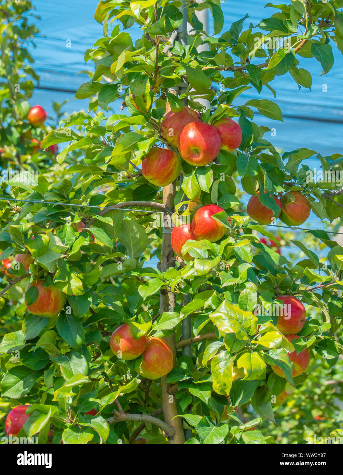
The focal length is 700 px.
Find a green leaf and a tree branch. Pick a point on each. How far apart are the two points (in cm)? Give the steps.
Green leaf: pixel (234, 321), depth ≈ 108.1 cm
Tree branch: pixel (132, 203), depth ≈ 136.3 cm
Offset in the image plane ≈ 26.2 cm
Depth offset = 136.3 − 108.1 = 28.2 cm
Distance = √(offset in the image plane² + depth offset²) = √(26.2² + 28.2²) = 38.5 cm
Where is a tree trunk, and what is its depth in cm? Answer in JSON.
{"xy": [167, 307], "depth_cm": 138.0}
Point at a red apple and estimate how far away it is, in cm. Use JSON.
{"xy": [199, 143], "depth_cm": 123.4}
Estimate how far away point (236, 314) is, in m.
1.092
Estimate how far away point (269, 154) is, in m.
1.401
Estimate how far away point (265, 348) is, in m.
1.102
